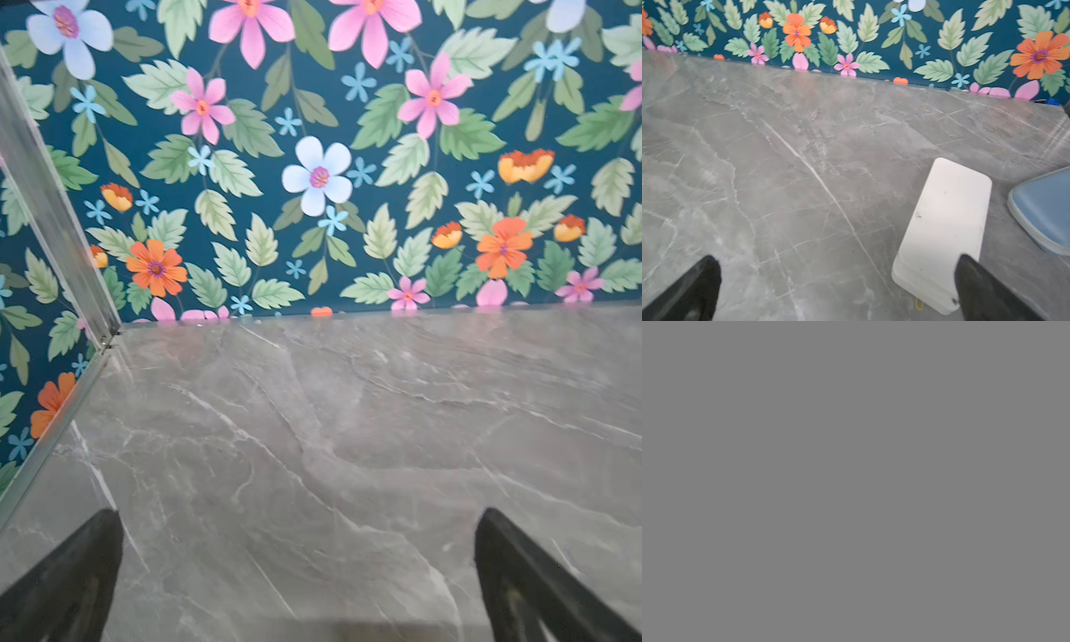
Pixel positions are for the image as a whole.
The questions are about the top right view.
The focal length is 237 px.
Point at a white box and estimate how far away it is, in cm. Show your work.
Position in the image: (943, 231)
Edges: (920, 300), (972, 169)
Size in pixels = √((972 − 920)² + (300 − 169)²) = 141 px
True size ≈ 14.9 cm
Depth = focal length × true size ÷ size in pixels = 237 × 14.9 ÷ 141 = 25.0 cm
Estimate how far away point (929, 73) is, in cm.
50.6
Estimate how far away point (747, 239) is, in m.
0.30
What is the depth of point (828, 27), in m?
0.51
